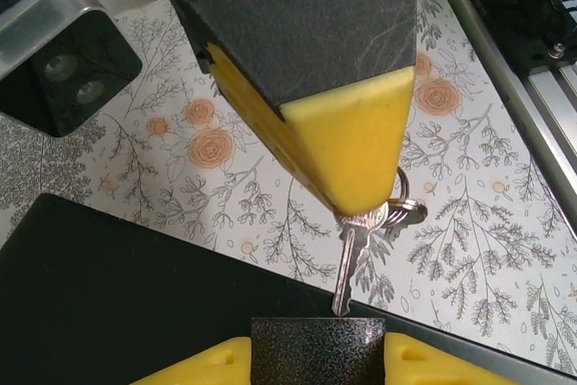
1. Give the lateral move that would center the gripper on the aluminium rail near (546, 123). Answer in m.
0.198 meters right
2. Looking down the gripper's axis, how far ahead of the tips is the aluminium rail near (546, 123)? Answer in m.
0.260 meters
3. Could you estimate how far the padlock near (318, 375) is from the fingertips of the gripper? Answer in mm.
10 millimeters
